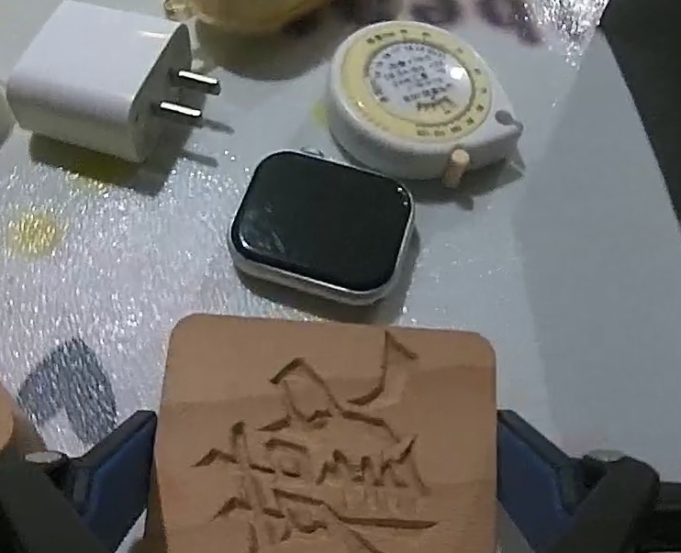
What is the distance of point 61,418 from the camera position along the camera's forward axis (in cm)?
16.2

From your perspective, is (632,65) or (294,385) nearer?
(294,385)

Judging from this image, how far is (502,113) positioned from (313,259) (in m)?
0.07

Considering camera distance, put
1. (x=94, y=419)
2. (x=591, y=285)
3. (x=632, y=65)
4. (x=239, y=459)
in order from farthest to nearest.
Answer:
1. (x=632, y=65)
2. (x=591, y=285)
3. (x=94, y=419)
4. (x=239, y=459)

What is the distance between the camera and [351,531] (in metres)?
0.13

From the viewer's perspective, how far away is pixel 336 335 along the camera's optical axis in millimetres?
148

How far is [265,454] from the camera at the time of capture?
0.448ft

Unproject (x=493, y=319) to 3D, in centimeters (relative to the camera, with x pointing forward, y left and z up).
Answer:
(18.3, -4.2, -1.2)

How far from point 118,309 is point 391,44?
11.1cm

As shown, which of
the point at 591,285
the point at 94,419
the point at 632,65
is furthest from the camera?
the point at 632,65

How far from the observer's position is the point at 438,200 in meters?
0.20

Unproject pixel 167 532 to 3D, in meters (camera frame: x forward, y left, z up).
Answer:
(0.129, 0.035, -0.052)

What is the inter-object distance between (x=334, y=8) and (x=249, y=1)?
41mm

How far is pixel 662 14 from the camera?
0.19 meters

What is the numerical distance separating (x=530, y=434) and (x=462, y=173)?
0.08m

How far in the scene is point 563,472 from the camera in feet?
0.37

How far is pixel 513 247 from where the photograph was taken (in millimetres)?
193

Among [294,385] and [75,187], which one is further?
[75,187]

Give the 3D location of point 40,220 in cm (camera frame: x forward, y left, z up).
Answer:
(18.5, 8.7, 1.6)

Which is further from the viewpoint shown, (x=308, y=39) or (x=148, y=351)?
(x=308, y=39)

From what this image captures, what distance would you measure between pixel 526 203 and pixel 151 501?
5.30 inches

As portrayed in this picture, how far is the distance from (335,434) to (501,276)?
0.07m

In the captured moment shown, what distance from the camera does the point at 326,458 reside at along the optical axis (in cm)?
13.7
